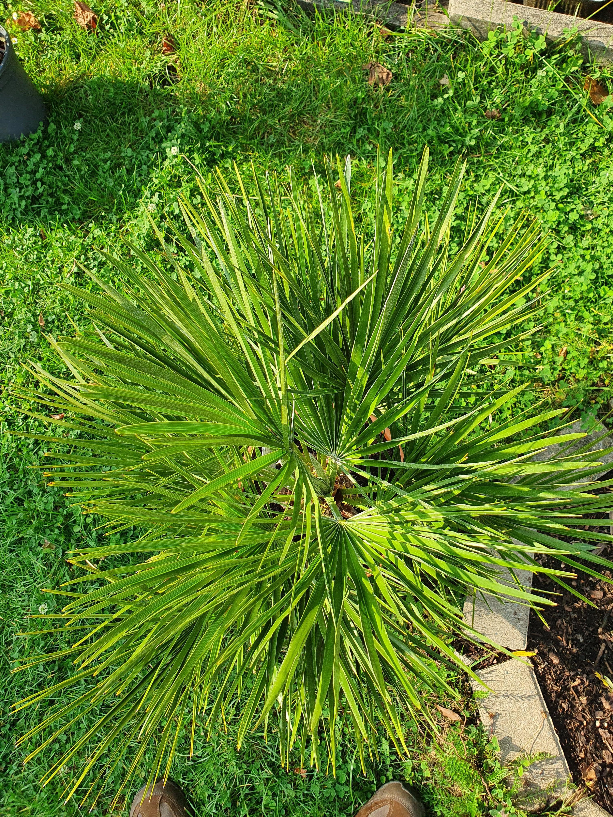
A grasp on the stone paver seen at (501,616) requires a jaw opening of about 0.09m.
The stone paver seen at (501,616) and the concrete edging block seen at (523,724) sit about 0.16m from each other.
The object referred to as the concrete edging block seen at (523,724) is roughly 0.22m long.
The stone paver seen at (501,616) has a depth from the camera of 1.24m.
